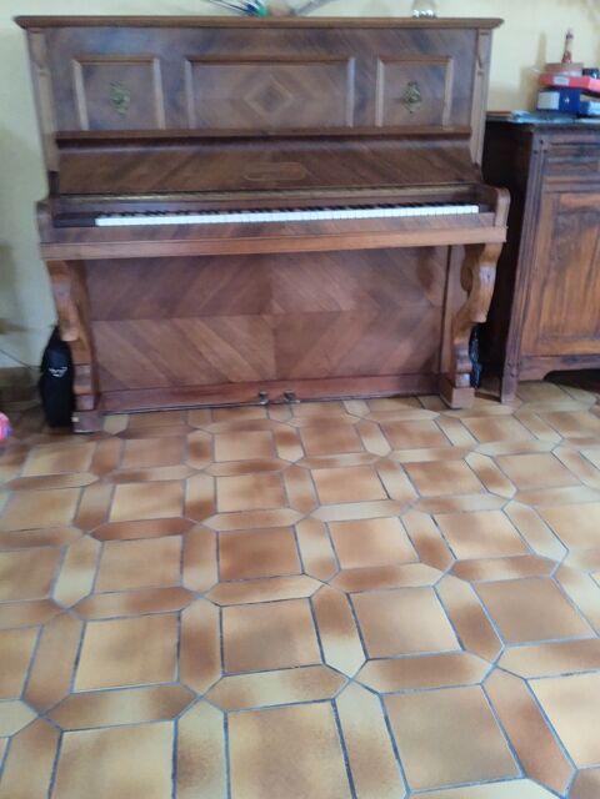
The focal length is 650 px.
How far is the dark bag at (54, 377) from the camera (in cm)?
226.4
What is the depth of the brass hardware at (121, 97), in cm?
206.1
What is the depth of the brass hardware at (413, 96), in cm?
213.8
